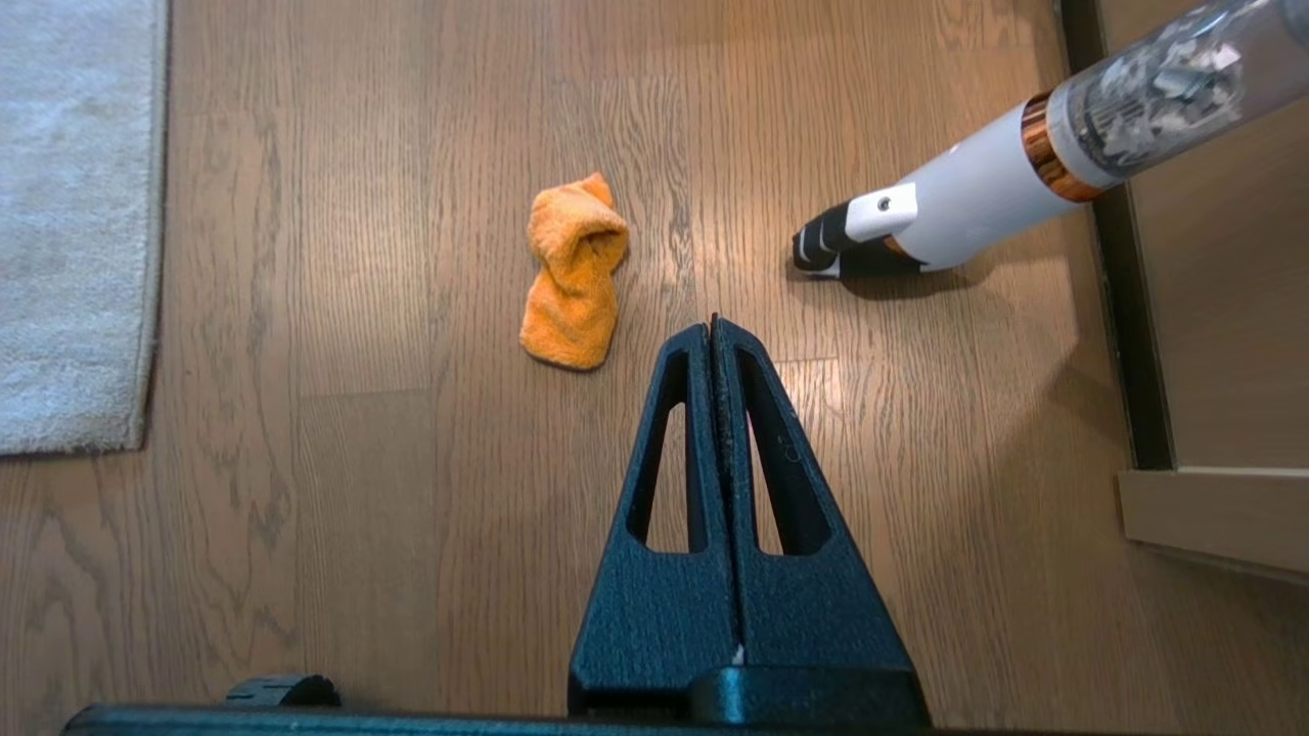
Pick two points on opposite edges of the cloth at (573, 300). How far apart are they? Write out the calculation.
Real size: about 17.6 cm
Edges: (569, 369), (582, 180)
Size in the image = sqrt((582 - 569)^2 + (369 - 180)^2) = 189 px
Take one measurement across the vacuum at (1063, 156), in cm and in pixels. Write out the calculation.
Real size: about 7.6 cm
Edges: (1033, 96), (1086, 203)
Size in the image = sqrt((1086 - 1033)^2 + (203 - 96)^2) = 119 px
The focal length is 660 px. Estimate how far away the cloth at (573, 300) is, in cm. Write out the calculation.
Distance from the camera = focal length * real size / size in the image = 660 * 17.6 / 189 = 61.5 cm
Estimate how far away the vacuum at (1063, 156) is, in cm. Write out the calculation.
Distance from the camera = focal length * real size / size in the image = 660 * 7.6 / 119 = 42.2 cm
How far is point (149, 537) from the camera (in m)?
0.61
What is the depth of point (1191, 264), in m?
0.51
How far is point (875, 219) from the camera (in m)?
0.49
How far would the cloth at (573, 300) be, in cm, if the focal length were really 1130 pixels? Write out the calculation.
Distance from the camera = focal length * real size / size in the image = 1130 * 17.6 / 189 = 105.2 cm
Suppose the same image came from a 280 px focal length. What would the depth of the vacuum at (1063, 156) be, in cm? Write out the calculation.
Distance from the camera = focal length * real size / size in the image = 280 * 7.6 / 119 = 17.9 cm
